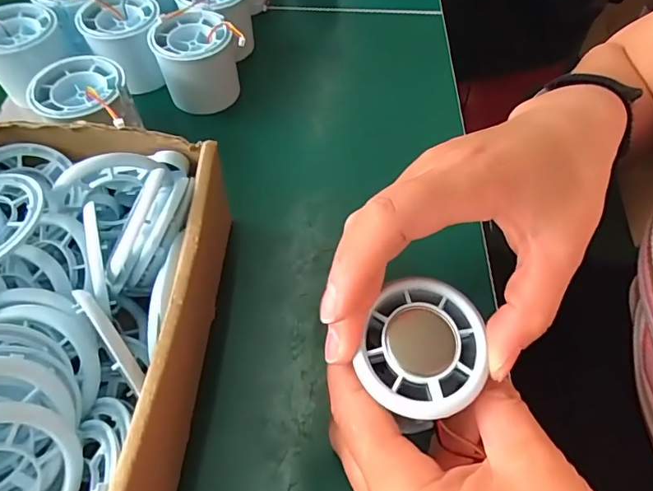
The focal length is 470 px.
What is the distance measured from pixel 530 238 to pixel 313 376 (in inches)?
5.07

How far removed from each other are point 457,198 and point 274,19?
12.12 inches

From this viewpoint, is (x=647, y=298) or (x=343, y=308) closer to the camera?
(x=343, y=308)

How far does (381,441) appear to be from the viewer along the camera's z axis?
7.22 inches

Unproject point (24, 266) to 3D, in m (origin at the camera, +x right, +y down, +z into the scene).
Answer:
(-0.139, 0.008, 0.228)

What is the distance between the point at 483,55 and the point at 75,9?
578 mm

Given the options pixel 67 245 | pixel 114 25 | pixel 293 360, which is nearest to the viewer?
pixel 67 245

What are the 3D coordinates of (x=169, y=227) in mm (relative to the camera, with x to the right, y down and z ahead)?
(-70, -9, 216)

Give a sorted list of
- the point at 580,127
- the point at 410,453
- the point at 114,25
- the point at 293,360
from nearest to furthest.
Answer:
the point at 410,453, the point at 580,127, the point at 293,360, the point at 114,25

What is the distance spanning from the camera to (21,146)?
0.254 metres

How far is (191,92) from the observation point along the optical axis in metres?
0.326

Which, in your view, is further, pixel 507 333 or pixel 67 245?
pixel 67 245

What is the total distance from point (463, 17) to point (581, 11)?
18.6 cm

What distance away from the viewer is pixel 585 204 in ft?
0.639

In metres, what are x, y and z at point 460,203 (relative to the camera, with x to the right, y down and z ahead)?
(0.052, -0.017, 0.179)

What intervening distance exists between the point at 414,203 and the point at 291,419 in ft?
0.425

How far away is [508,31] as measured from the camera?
685mm

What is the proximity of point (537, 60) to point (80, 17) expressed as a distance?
0.684 m

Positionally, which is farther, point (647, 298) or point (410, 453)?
point (647, 298)

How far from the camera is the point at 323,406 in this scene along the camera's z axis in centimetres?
24.6

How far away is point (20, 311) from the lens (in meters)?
0.203

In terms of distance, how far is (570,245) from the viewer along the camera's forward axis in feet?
0.634

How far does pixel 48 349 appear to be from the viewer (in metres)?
0.195
